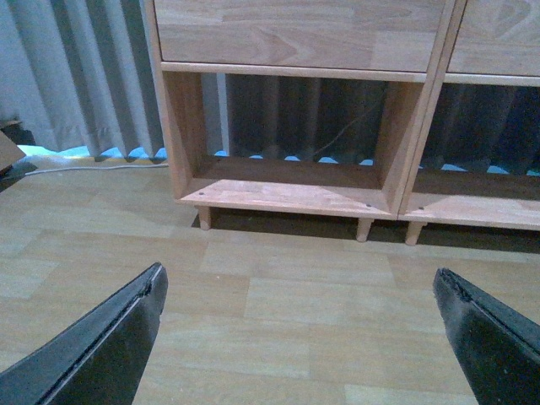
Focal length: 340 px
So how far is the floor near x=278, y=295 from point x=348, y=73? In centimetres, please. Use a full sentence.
Measured point to point, the floor near x=278, y=295 and point x=348, y=73 are 51.2 centimetres apart.
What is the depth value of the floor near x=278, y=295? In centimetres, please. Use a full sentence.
In camera coordinates, the floor near x=278, y=295 has a depth of 79.3 centimetres.
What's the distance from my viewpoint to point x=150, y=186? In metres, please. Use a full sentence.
Seen from the camera, point x=150, y=186 lies at a depth of 1.170 metres.
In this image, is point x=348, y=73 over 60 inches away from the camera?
no
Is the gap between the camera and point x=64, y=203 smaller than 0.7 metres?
no
